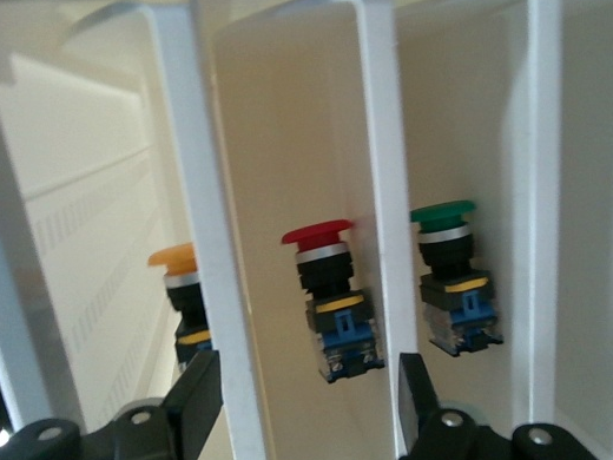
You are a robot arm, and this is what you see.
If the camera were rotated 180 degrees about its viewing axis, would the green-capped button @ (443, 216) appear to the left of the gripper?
yes

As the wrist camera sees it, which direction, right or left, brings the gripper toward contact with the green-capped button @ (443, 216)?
right

